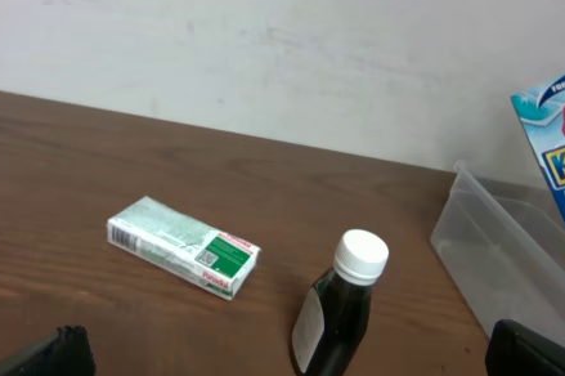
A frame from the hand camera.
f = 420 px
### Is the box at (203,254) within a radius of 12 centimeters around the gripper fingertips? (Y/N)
N

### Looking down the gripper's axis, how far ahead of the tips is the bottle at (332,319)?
13 centimeters

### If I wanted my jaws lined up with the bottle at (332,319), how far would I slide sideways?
right 3 centimeters

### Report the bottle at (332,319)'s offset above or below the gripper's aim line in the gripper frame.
down 11 centimeters

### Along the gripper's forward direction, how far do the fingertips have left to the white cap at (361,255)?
13 centimeters

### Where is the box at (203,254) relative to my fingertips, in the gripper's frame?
left 6 centimeters, down 12 centimeters, forward 21 centimeters

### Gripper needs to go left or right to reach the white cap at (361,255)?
right

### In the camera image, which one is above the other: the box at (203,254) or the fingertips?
the box at (203,254)

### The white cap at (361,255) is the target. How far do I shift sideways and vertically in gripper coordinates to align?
right 5 centimeters, down 7 centimeters

